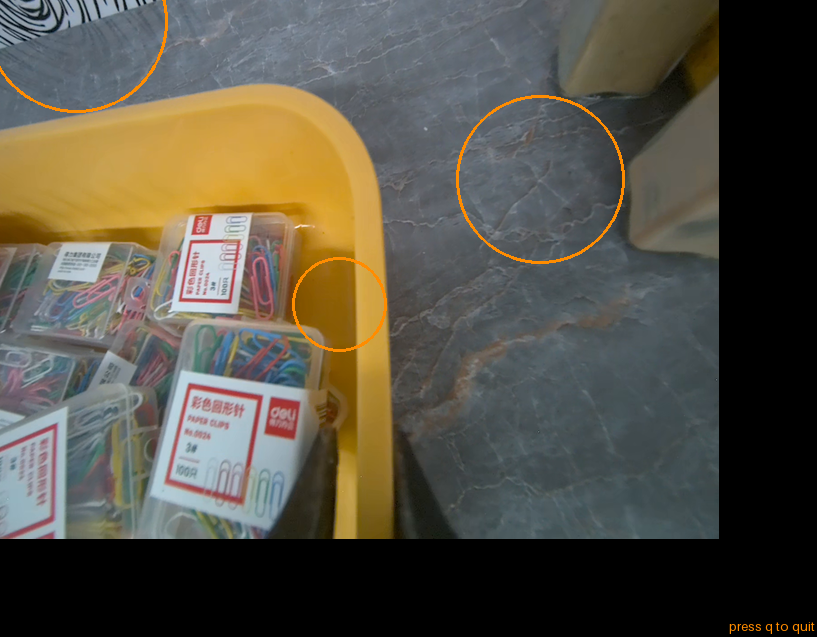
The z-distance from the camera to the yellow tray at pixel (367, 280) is 77 millimeters.
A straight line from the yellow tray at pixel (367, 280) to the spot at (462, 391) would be 84 millimeters long.
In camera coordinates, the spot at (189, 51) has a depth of 235 millimeters.
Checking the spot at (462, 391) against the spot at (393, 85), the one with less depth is the spot at (462, 391).
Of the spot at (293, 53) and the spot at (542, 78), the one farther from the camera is the spot at (293, 53).
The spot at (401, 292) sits 149 millimeters from the camera.
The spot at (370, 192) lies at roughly 84 millimeters from the camera.
